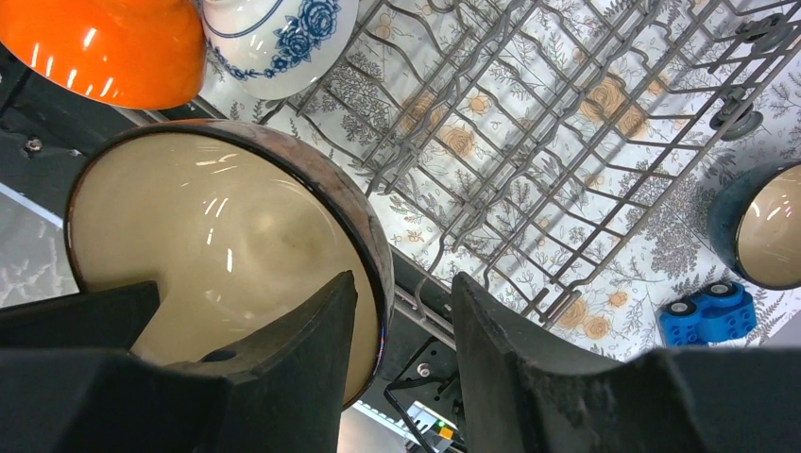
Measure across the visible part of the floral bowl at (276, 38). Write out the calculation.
Physical span: about 8.5 cm
Edge pixels: (213, 50), (342, 50)
Span in pixels = 342 - 213 = 129 px
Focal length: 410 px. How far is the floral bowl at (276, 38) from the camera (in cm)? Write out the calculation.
Depth = focal length * physical span / span in pixels = 410 * 8.5 / 129 = 27.0 cm
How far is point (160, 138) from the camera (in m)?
0.13
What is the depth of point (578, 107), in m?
0.35
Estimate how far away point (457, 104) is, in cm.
35.3
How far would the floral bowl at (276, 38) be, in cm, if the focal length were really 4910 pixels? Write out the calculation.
Depth = focal length * physical span / span in pixels = 4910 * 8.5 / 129 = 323.5 cm
